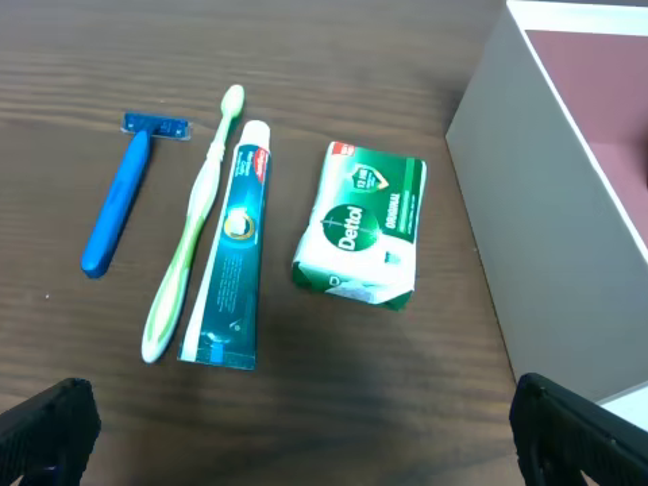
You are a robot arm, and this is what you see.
**How much distance separates the camera from the point at <334, 343>? Give it in m. Answer in JSON.**
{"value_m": 0.210}

**Give the depth of the point at <261, 313> relative to the camera. Give it in m. Answer in JSON.**
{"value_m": 0.214}

**So how far away from us is the point at <523, 280> in this picture? Give it in m. Answer in JSON.**
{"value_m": 0.206}

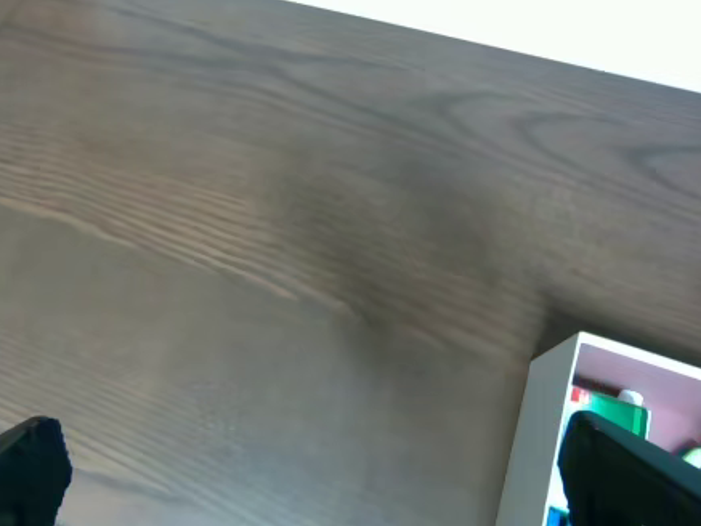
**How much distance separates the camera from the point at <692, 265>? Give it in m. Answer in JSON.**
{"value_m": 0.496}

**Give the depth of the point at <263, 435> relative to the camera. Give it in m. Answer in JSON.**
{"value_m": 0.416}

**So how far away from us is the point at <294, 454> in this picture? Give it in m. Answer in JSON.**
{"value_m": 0.412}

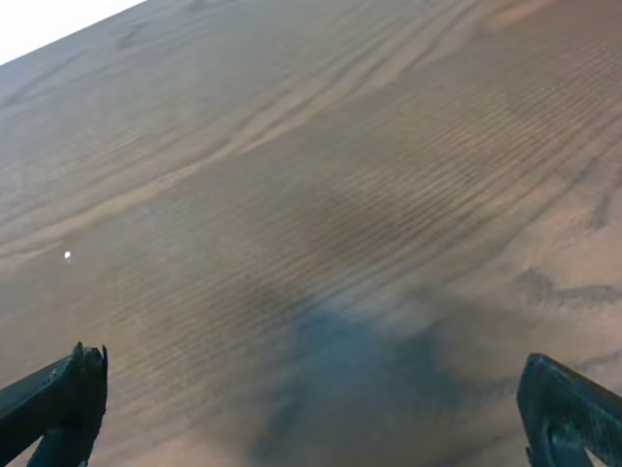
**How much distance separates the camera from the point at <222, 232>? Give it in m. Answer in JSON.**
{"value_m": 0.272}

**Give the depth of the point at <78, 144> relative to the camera. Give it in m. Answer in JSON.**
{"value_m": 0.368}

**So how far away from us is the point at <166, 383> in this picture? Give it in m. Answer in JSON.**
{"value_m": 0.220}

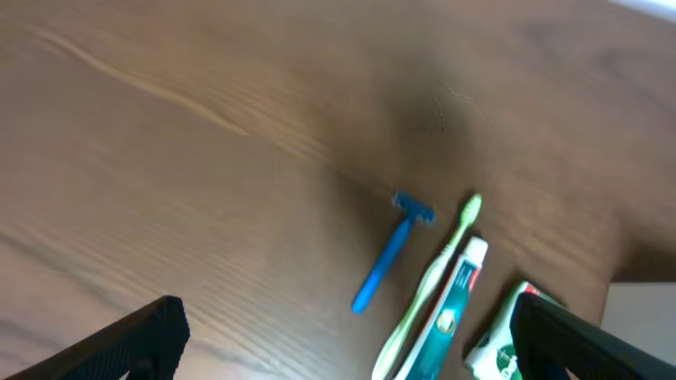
**How much distance separates the camera from the point at <523, 69>? Give it in m. Answer in JSON.**
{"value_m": 0.377}

**Give the depth of the point at <430, 90> relative to the camera. Give it in m. Answer in JSON.**
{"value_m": 0.367}

**So how far away from us is the point at <76, 176> in this picture? Give it in m. Answer in JSON.**
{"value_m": 0.333}

